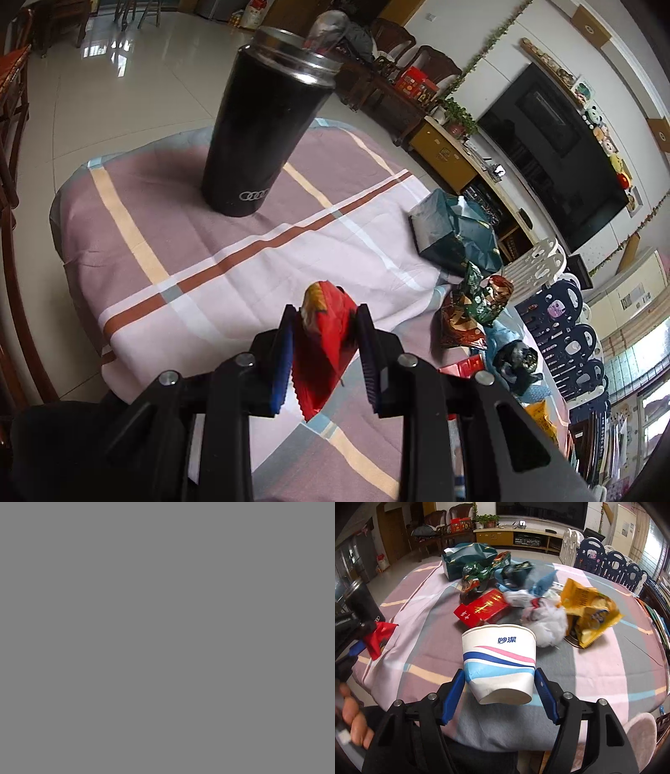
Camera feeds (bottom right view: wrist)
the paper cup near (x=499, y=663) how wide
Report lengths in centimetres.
6.7cm
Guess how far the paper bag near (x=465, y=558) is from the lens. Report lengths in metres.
0.295m
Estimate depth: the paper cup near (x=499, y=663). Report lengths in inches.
4.3in
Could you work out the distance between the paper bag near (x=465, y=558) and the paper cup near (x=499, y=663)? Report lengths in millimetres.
317mm
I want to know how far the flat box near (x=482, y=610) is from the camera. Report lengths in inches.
8.6in
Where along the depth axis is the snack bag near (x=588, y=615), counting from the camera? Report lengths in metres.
0.178m
